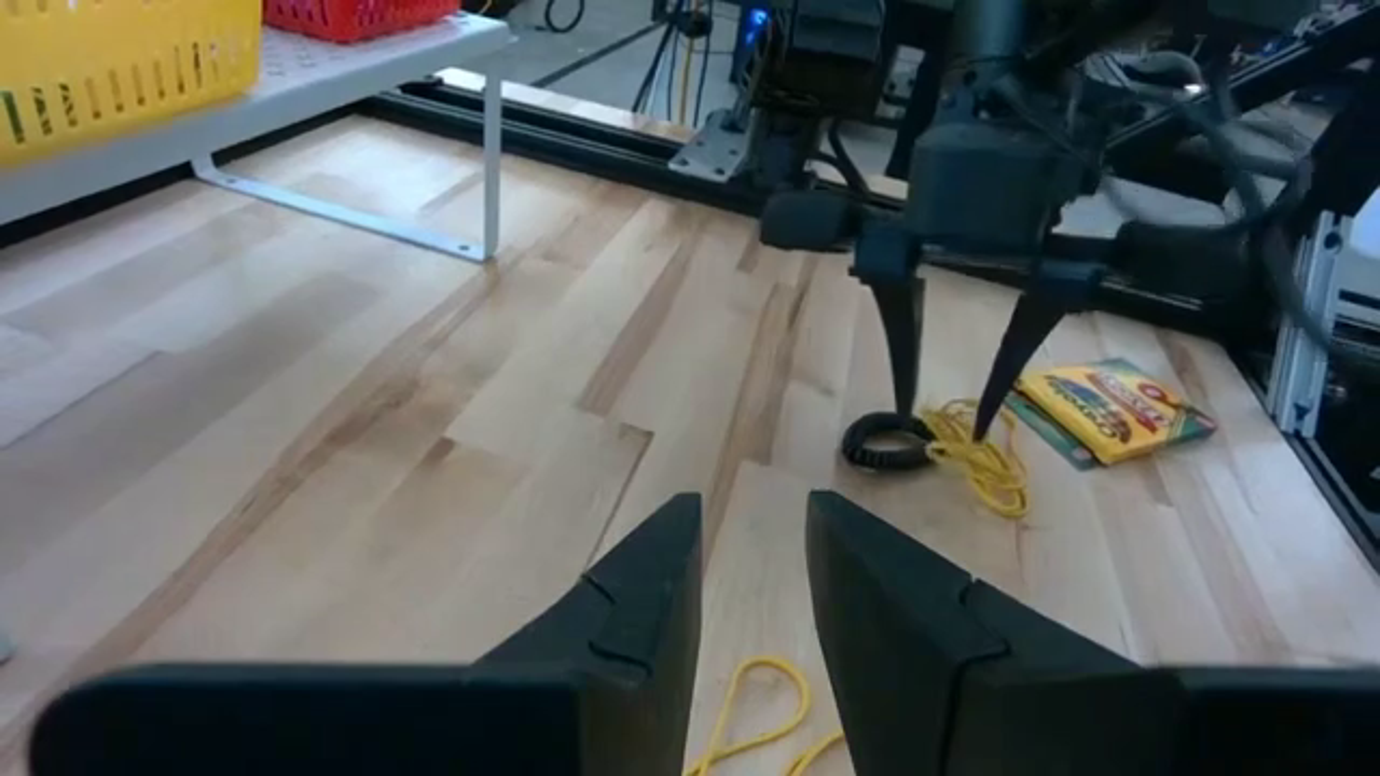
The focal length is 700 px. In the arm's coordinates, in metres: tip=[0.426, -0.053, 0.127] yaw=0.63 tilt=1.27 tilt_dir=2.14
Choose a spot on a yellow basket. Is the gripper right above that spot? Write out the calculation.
Yellow basket: pixel (113, 63)
Going straight down, the gripper lands: below the picture
Offset right in the picture ≈ -0.169 m
Offset up in the picture ≈ 0.123 m
Picture right, in the arm's axes = (cos(yaw), sin(yaw)) = (cos(0.63), sin(0.63)) = (0.808, 0.589)
Picture up, in the arm's axes = (-sin(yaw), cos(yaw)) = (-0.589, 0.808)
Move = offset right * picture right + offset up * picture up = -0.169 * (0.808, 0.589) + 0.123 * (-0.589, 0.808) = (-0.209, 0.000) m
New position = tip + move = (0.426, -0.053) + (-0.209, 0.000) = (0.217, -0.053) m
Length of the move = sqrt((-0.209)^2 + 0.000^2) = 0.209 m
Lined up (within 0.02 m)? 0.209 >= 0.02, so no
